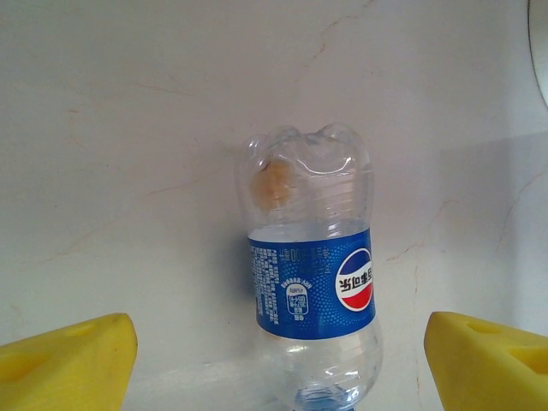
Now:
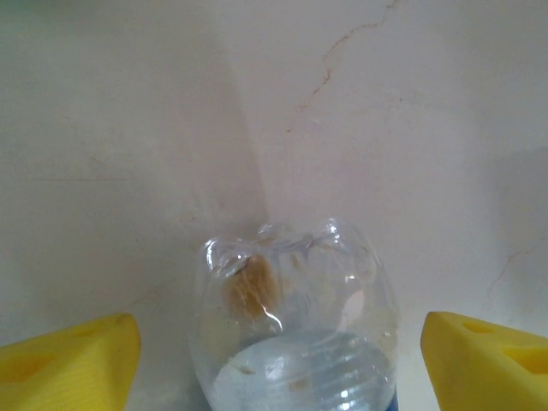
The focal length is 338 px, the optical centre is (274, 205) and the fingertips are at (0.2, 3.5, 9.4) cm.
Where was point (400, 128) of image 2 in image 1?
[371, 93]
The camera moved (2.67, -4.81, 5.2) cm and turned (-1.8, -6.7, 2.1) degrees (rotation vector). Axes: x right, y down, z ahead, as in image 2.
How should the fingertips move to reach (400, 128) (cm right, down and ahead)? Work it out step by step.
Match in image 1: (371, 93)
Lens distortion: small
Without the rotation = (371, 93) rotated by (1.8, 6.7, -2.1) degrees = (412, 72)
Disparity in y = 72 - 128 = -56 px
Pixels from centre = 72 - 205 = -133 px
Depth = (focal length * move down - pixels from centre * move ahead) / disparity = (338 * (-4.81) - (-133) * 5.2) / (-56) = (-1625.78 - (-691.6)) / (-56) = -934.18 / (-56) = 16.7 cm
Right of the camera = (x - centre x) * depth / focal length = (400 - 274) * 16.7 / 338 = 6.2 cm
Down from the camera = (y - centre y) * depth / focal length = (128 - 205) * 16.7 / 338 = -3.8 cm
From the fingertips = (right, down, depth) - fingertips = (6.2, -3.8, 16.7) - (0.2, 3.5, 9.4) = (6.0, -7.3, 7.3) cm
Between the fingers? no
